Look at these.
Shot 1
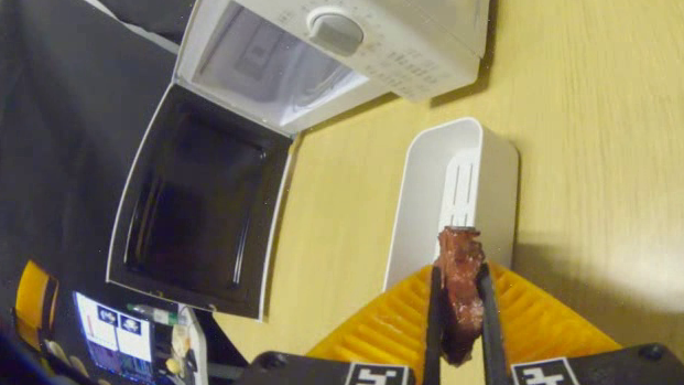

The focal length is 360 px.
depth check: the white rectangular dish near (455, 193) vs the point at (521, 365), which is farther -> white rectangular dish near (455, 193)
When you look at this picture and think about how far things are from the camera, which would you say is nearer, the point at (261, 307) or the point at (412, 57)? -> point at (412, 57)
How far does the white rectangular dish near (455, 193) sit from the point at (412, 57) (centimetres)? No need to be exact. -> 12
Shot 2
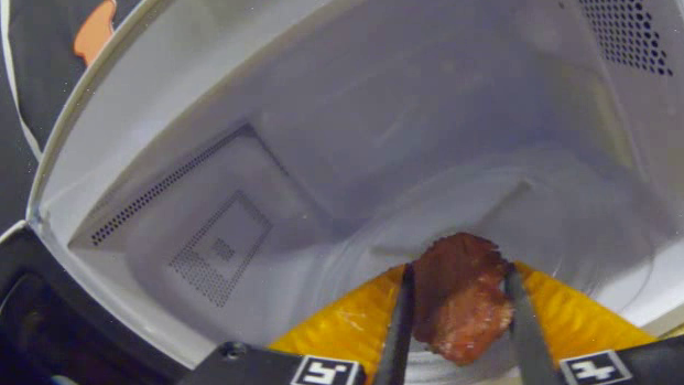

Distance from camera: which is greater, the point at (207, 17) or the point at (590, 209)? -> point at (590, 209)
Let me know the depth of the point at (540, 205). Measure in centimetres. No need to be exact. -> 24
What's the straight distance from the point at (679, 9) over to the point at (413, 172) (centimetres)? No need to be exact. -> 30
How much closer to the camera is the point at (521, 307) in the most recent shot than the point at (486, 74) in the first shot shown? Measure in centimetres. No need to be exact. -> 18
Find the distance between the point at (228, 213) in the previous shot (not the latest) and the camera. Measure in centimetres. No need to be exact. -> 53
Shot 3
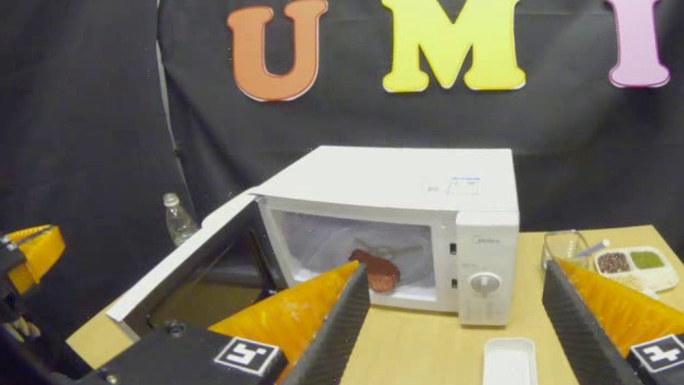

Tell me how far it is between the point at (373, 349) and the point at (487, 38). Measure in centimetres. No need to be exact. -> 81
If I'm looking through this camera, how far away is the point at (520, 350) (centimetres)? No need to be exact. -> 44
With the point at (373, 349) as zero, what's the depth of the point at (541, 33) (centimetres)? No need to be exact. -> 12
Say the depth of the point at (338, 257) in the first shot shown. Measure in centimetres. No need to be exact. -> 39
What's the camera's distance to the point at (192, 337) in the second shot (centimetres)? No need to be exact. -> 18
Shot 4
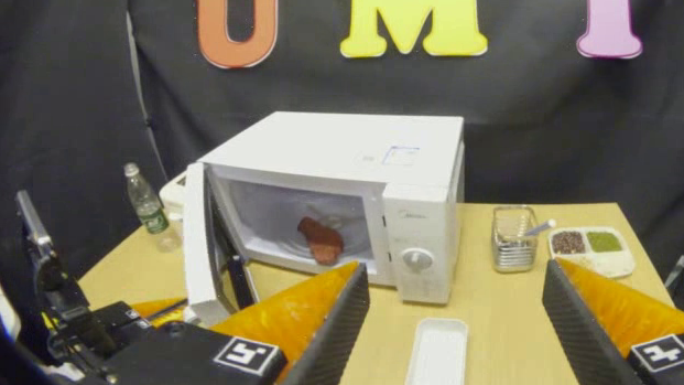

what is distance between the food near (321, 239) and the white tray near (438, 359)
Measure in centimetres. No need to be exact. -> 34
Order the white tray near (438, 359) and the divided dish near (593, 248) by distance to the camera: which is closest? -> white tray
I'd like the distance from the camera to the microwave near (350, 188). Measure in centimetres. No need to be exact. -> 49
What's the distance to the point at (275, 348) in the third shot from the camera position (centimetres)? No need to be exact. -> 9
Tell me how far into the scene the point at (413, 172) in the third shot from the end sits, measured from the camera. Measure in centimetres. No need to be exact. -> 35
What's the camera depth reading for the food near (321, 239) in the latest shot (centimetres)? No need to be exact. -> 69
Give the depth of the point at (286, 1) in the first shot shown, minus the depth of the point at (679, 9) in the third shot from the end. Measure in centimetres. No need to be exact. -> 17
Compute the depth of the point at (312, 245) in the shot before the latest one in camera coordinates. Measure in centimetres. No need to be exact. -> 72
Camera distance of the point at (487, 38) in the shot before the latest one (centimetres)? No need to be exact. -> 72
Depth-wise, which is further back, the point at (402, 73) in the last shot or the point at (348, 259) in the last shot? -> point at (402, 73) in the last shot
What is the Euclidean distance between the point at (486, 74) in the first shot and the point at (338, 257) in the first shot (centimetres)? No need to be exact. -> 27
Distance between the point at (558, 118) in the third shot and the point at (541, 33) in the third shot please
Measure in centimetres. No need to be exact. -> 25
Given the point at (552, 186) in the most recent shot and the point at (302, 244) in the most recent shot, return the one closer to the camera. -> point at (302, 244) in the most recent shot
